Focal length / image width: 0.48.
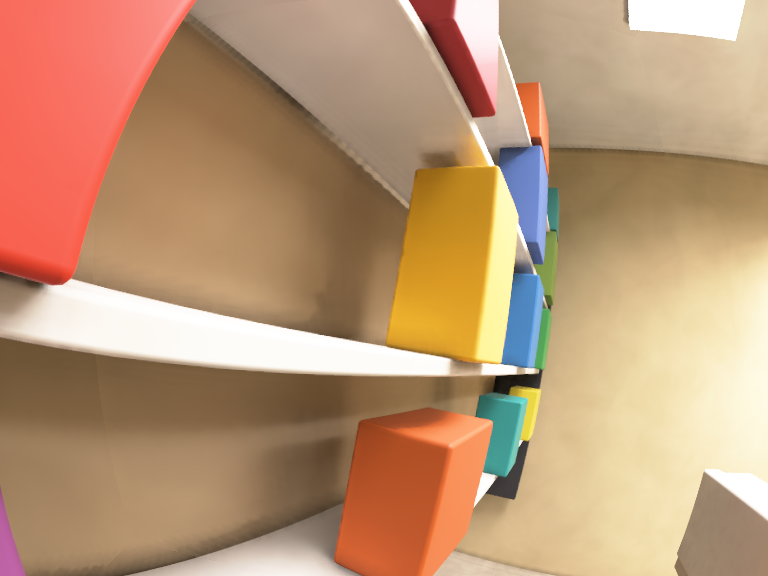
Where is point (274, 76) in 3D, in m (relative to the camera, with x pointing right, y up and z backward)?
(-0.172, 0.332, -0.499)

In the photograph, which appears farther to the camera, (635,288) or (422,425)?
(635,288)

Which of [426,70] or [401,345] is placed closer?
[426,70]

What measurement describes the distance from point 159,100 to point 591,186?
2759 millimetres

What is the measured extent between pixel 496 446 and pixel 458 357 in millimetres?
826

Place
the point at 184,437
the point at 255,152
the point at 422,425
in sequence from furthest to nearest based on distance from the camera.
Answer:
the point at 422,425 → the point at 255,152 → the point at 184,437

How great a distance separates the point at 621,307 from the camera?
2.129 m

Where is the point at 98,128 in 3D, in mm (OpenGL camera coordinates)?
(-98, 55, -93)

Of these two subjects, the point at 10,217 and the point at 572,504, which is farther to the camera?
the point at 572,504

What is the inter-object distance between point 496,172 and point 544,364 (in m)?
1.693

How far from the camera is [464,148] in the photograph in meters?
0.632

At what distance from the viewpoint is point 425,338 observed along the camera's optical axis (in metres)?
0.579

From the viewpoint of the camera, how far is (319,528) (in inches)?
25.13

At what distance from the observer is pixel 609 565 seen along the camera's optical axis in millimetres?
1705

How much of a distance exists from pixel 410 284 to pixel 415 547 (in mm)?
424

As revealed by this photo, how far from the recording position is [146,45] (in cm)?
10.0

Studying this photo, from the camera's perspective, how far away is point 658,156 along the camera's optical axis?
214.5 centimetres

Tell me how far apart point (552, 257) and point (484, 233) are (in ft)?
5.118

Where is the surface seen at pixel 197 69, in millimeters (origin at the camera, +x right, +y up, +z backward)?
(-262, 307, -412)

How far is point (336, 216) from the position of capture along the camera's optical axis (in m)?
0.731

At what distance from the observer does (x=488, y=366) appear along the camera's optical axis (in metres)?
0.795

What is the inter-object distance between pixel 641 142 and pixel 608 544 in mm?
2862

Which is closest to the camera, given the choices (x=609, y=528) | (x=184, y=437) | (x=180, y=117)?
(x=180, y=117)
